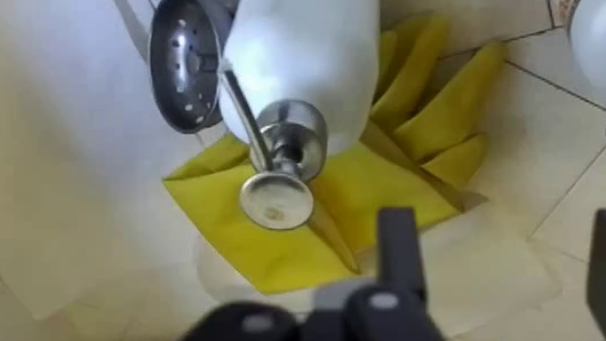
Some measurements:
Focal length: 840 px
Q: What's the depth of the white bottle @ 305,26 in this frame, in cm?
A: 36.3 centimetres
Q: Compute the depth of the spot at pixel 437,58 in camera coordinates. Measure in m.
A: 0.466 metres
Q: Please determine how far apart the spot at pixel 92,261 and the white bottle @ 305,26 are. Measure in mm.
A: 310 millimetres
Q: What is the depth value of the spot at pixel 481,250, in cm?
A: 56.0 centimetres
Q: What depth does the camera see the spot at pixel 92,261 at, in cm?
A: 60.4 centimetres
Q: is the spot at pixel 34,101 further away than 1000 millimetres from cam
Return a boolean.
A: False
